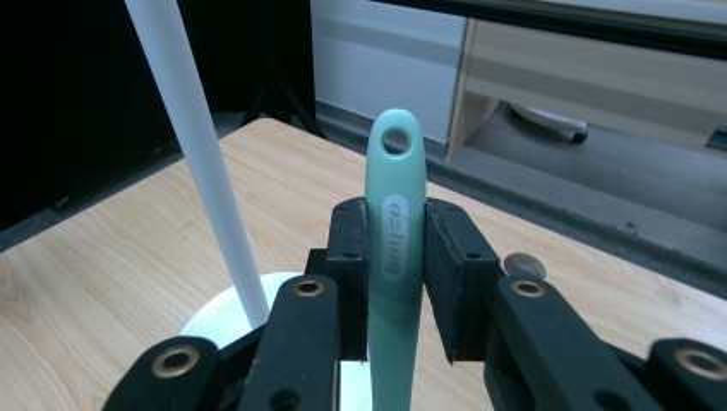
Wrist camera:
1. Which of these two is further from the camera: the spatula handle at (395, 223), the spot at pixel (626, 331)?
the spot at pixel (626, 331)
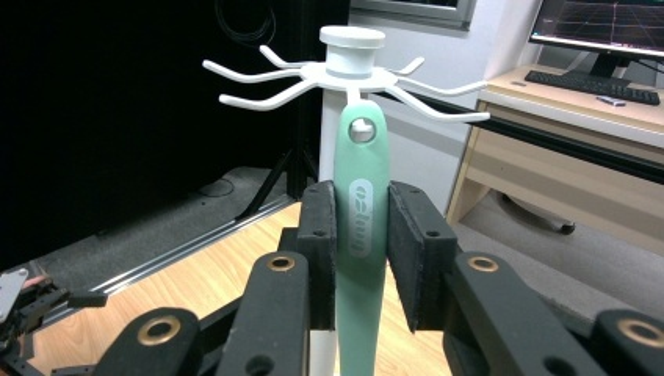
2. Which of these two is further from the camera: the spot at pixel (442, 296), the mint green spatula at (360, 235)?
the mint green spatula at (360, 235)
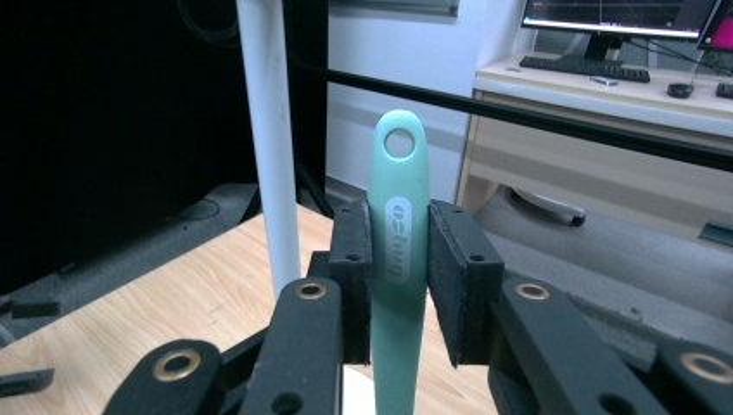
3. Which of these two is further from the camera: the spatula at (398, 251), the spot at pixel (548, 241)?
the spot at pixel (548, 241)
